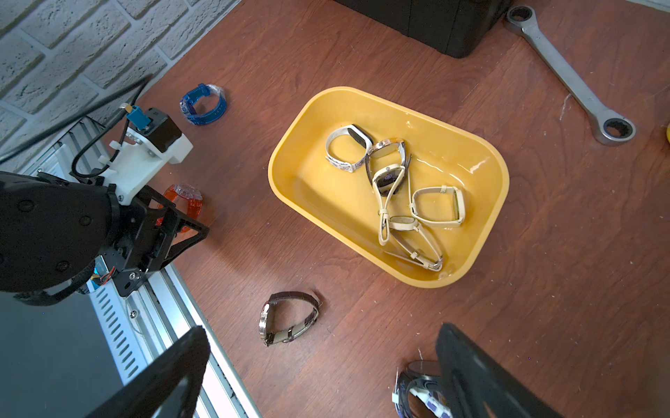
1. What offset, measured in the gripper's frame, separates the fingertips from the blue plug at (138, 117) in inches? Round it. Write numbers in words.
Left seven inches, up two inches, forward seven inches.
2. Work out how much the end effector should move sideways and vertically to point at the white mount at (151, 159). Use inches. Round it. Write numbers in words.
Left seven inches, up one inch.
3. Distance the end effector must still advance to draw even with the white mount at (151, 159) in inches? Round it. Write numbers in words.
Seven inches.
